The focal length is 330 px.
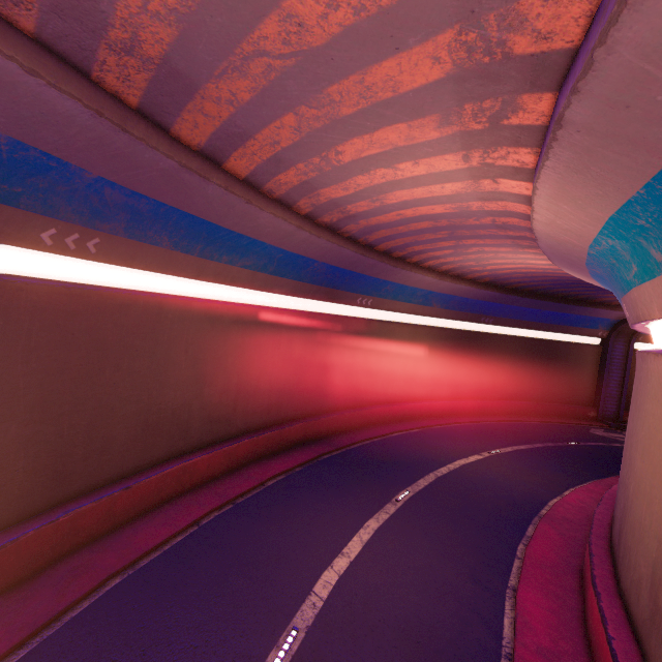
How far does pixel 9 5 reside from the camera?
4777 millimetres

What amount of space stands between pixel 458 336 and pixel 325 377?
48.4 feet

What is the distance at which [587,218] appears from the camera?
7.50 m

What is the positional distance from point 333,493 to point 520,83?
14.7m

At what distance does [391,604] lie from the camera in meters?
9.13

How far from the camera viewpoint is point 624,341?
33156mm

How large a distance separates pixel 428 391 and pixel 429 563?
727 inches

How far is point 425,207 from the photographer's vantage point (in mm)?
12250

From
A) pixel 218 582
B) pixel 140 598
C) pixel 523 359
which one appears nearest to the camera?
pixel 140 598

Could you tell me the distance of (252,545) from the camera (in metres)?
10.8

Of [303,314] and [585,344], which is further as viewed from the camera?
[585,344]

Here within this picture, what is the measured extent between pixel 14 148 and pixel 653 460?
602 inches

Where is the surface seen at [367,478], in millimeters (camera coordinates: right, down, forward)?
(1801, 7229, 16234)

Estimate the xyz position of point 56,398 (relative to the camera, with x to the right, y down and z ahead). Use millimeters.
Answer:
(-7610, 1877, 9172)

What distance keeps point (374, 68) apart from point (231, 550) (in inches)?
513

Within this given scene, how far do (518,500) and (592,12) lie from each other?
1774cm

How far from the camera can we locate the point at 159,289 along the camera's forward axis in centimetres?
1208

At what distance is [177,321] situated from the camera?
12508 mm

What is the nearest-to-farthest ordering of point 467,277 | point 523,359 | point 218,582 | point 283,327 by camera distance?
point 218,582 < point 283,327 < point 467,277 < point 523,359

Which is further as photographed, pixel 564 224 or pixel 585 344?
pixel 585 344

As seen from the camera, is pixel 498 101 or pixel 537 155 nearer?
pixel 498 101

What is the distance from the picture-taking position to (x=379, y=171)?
9.74 meters

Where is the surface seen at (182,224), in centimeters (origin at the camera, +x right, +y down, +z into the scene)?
(-481, -343, 1072)
